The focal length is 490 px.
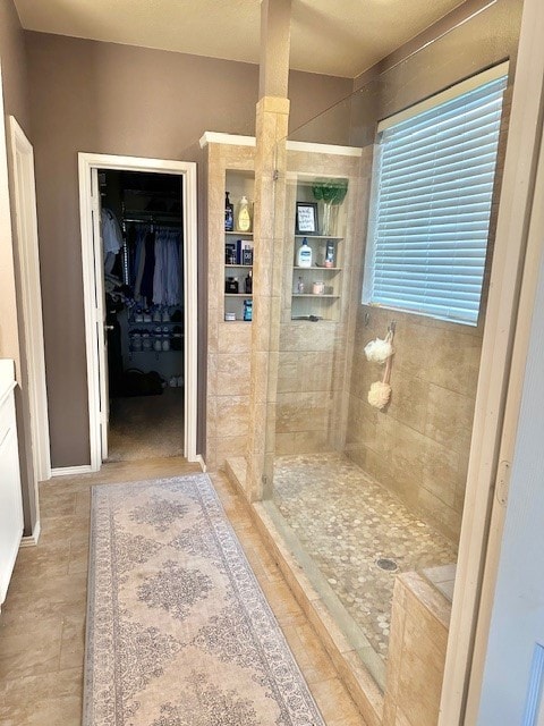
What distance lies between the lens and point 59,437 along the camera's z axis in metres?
3.35

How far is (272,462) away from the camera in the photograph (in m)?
2.97

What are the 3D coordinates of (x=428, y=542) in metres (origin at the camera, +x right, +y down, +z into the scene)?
(0.80, 0.91, 2.47)

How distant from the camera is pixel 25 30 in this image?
9.36 ft

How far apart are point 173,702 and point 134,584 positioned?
2.21 ft

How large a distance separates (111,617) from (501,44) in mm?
2918

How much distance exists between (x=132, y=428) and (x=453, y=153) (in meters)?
3.25

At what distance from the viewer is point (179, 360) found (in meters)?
5.56

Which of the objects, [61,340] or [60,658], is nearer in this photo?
[60,658]

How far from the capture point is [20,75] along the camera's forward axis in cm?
268

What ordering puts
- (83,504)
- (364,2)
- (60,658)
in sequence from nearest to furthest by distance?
(60,658), (364,2), (83,504)

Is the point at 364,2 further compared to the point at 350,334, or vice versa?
the point at 350,334

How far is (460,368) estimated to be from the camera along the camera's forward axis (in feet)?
7.98

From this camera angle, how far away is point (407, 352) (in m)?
2.83

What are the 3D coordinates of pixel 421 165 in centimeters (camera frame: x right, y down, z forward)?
(83, -111, 272)

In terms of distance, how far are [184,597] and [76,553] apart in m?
0.70

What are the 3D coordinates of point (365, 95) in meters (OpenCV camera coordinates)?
(0.60, -1.71, 3.11)

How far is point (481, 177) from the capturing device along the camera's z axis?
7.44ft

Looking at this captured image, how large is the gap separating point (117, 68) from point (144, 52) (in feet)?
0.67

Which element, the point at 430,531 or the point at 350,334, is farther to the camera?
the point at 350,334

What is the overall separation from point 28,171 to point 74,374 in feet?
4.24

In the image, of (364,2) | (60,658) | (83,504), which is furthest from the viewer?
(83,504)

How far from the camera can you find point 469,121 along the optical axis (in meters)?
2.37
